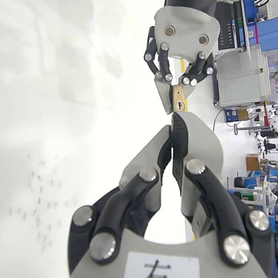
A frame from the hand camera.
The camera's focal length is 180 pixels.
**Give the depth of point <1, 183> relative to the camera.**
234 mm.

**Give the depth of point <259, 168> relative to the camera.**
5401 mm.

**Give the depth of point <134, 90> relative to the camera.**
421 mm.

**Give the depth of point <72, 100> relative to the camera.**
307 mm.

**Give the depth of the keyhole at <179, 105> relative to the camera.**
200 mm.

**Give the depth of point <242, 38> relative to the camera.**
2677 mm.

